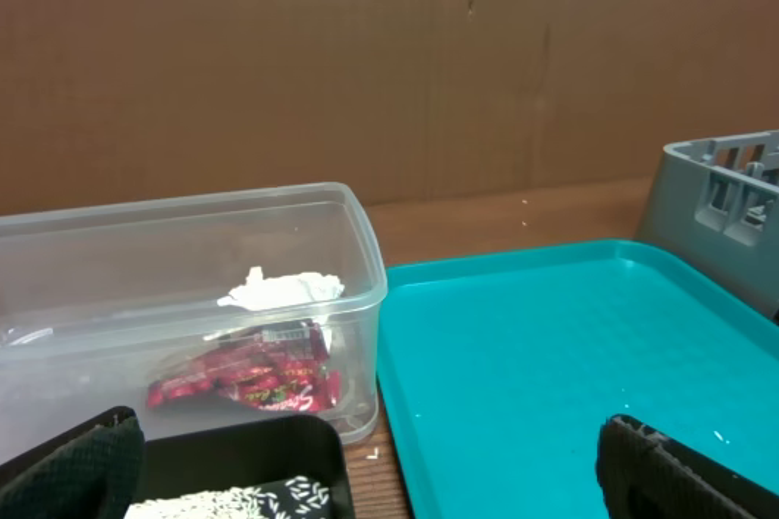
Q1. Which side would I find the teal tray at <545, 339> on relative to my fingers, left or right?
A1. Right

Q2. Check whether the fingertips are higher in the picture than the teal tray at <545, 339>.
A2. No

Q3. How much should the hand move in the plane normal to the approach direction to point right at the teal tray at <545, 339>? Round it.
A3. Right: 14cm / down: 15cm

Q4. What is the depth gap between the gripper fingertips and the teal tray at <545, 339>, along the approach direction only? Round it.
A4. Approx. 24cm

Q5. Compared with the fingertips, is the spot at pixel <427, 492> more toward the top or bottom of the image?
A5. Bottom

